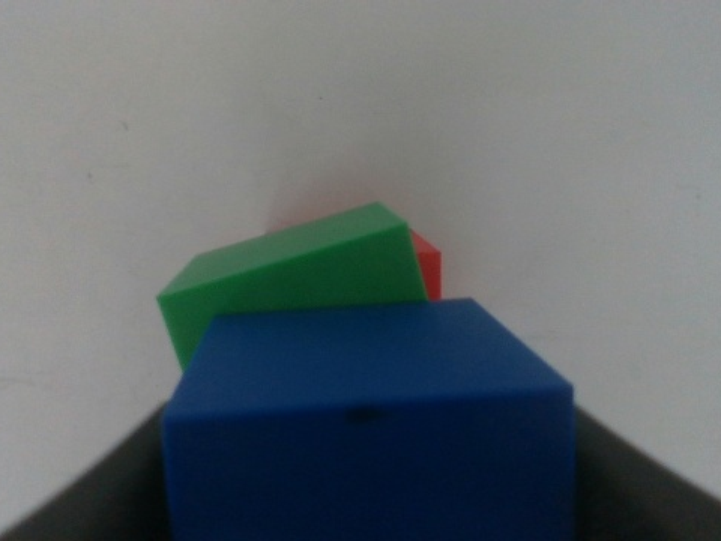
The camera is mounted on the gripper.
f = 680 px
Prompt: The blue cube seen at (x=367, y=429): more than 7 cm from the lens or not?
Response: yes

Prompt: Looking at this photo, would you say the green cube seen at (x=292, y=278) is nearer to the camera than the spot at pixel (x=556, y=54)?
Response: yes

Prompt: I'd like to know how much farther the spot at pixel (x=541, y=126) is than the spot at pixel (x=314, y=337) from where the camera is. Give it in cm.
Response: about 11.0 cm

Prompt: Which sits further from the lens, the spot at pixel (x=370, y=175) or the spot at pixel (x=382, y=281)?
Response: the spot at pixel (x=370, y=175)

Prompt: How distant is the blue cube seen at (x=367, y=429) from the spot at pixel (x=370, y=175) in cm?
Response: about 14.3 cm

